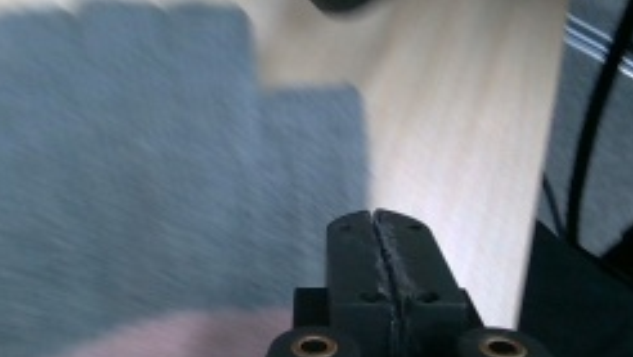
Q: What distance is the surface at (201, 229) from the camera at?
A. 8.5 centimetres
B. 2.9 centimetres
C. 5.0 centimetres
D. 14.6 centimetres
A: D
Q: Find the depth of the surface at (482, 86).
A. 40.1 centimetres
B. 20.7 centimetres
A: B
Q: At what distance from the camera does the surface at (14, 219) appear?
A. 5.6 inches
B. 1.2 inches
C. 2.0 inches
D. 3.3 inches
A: A
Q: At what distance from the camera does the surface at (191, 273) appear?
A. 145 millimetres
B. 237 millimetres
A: A
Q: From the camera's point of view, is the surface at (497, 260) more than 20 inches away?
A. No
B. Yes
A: A
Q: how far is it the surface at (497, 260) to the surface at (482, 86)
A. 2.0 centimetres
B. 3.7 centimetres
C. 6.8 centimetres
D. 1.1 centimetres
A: C
